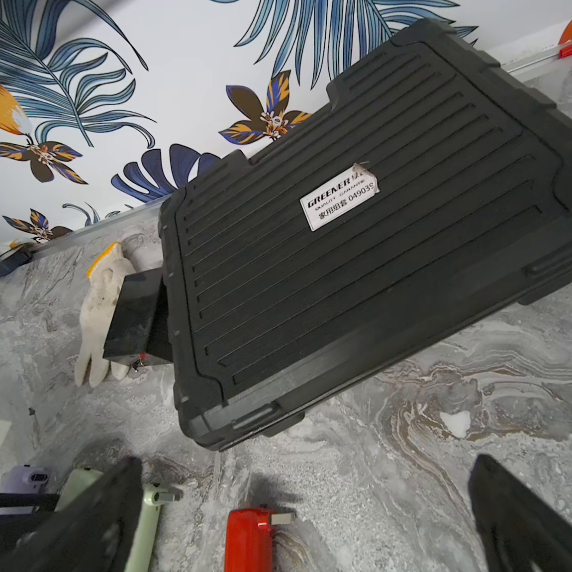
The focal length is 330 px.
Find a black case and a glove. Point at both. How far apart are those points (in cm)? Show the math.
Black case: at (507, 197), depth ≈ 22.8 cm
Glove: at (109, 270), depth ≈ 48.3 cm
Difference across the image ≈ 42.5 cm
Depth difference = 48.3 - 22.8 = 25.5 cm
Straight-line distance = sqrt(difference across the image^2 + depth difference^2) = sqrt(42.5^2 + 25.5^2) = 49.6 cm
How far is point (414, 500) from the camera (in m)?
0.248
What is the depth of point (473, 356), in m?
0.270
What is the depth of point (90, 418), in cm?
41.6
